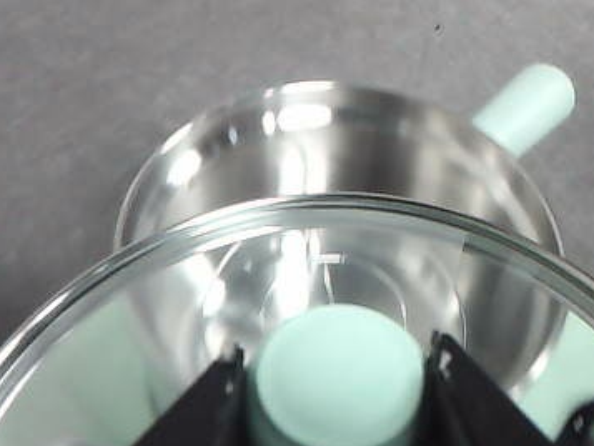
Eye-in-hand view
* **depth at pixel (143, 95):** 50cm
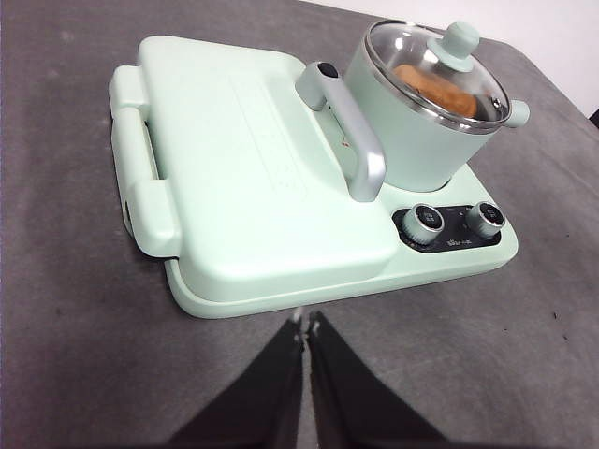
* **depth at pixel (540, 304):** 48cm
